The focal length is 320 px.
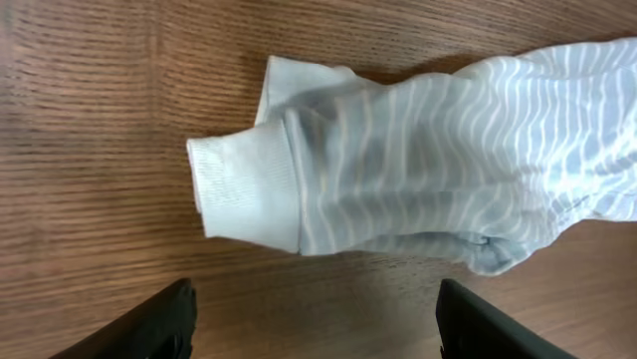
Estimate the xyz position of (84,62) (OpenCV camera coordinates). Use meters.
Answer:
(-0.069, -0.035, 0.094)

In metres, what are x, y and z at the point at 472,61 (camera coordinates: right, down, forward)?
(0.073, -0.057, 0.154)

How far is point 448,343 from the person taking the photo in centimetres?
8.8

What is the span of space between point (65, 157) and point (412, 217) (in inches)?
5.25

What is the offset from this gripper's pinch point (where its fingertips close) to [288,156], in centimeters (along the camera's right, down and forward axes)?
(-1.0, -4.2, 1.6)

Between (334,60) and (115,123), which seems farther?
(334,60)

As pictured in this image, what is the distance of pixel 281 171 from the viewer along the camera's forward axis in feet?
0.362

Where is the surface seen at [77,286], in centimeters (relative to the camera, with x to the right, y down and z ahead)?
(-8.7, 3.8, 11.4)

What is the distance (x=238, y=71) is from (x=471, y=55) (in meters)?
0.110

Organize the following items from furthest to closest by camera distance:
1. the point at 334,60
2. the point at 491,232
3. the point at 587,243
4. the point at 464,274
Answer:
the point at 587,243
the point at 464,274
the point at 491,232
the point at 334,60

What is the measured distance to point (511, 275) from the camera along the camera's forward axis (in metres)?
0.238

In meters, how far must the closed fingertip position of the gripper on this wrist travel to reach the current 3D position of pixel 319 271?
0.065

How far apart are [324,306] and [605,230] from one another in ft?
0.896

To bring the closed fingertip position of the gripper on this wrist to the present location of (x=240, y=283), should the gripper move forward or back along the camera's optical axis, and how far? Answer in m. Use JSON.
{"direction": "forward", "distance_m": 0.047}

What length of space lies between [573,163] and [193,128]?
213 mm

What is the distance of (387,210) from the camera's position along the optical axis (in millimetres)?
141

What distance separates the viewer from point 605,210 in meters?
0.219

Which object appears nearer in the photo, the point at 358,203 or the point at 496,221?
the point at 358,203

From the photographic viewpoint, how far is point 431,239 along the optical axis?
0.173m

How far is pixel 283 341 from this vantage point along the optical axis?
0.540ft

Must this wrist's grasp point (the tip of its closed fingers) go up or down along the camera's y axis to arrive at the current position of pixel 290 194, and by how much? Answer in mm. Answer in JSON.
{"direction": "up", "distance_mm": 29}

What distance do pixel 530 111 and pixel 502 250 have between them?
0.259 ft

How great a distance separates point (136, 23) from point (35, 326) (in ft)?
0.360

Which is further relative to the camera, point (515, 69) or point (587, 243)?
point (587, 243)

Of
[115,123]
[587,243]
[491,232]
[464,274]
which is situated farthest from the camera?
[587,243]

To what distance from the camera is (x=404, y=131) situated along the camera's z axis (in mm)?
133

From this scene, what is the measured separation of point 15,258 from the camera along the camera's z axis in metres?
0.103
